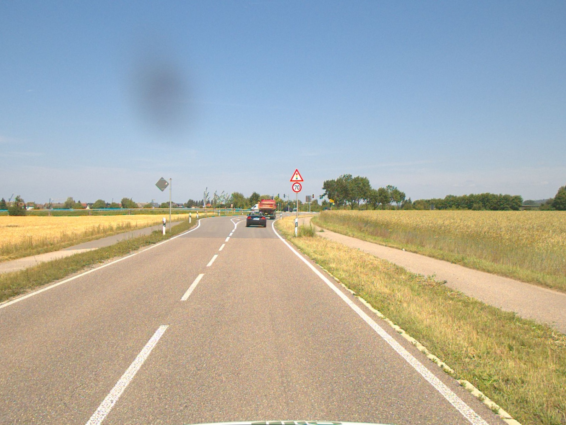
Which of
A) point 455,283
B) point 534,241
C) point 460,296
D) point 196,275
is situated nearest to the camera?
point 460,296

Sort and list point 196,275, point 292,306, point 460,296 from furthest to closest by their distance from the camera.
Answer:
point 196,275
point 460,296
point 292,306

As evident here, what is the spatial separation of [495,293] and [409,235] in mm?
20507

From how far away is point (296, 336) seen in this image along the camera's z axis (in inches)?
270

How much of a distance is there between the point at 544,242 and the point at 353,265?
23.0ft

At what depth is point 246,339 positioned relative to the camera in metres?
6.70

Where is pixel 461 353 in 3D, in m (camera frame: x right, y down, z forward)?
(1.94, 1.45, 6.25)

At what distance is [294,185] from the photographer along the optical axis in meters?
33.5

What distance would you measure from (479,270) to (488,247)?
4.99 meters

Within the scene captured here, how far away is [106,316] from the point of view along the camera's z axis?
26.6 feet

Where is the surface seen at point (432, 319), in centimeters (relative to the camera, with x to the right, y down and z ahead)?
(211, 143, 815)

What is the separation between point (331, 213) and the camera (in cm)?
7115

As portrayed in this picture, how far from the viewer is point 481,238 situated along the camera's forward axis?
23917mm

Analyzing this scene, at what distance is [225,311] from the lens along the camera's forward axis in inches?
335

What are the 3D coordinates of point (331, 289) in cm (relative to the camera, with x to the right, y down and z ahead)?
(93, 140, 1098)

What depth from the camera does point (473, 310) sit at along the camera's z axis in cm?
974

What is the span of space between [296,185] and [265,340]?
27068mm

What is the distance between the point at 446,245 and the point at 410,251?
1.89 metres

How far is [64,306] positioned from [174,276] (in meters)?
4.12

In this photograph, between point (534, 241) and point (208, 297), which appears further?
point (534, 241)

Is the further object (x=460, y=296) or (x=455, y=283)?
(x=455, y=283)

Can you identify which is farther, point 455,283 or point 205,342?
point 455,283

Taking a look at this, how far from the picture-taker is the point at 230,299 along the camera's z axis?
962 cm
